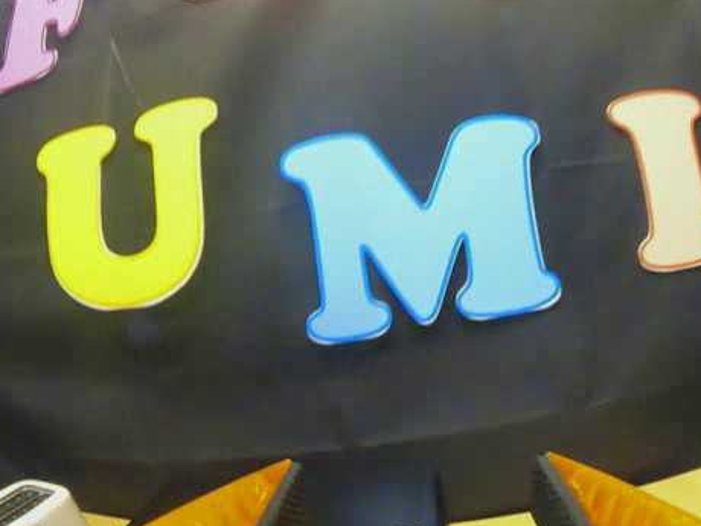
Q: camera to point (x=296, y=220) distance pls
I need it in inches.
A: 25.1
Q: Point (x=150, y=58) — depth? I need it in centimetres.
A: 65.3
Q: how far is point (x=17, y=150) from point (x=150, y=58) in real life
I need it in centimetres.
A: 28.6
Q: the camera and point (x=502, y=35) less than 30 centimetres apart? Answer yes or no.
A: No.
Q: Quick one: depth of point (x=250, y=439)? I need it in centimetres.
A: 64.4
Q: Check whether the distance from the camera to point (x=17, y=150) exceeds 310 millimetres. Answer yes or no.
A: Yes.
